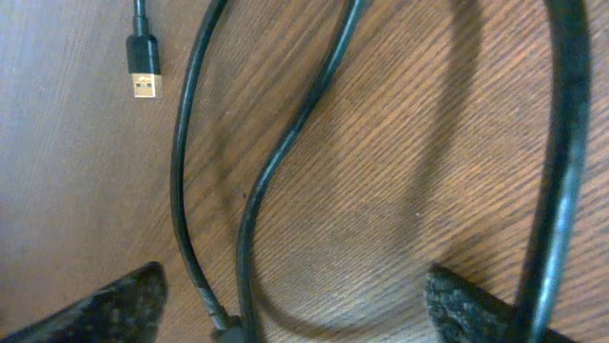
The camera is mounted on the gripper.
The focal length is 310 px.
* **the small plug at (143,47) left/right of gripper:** left
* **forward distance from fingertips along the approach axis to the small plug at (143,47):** 0.105 m
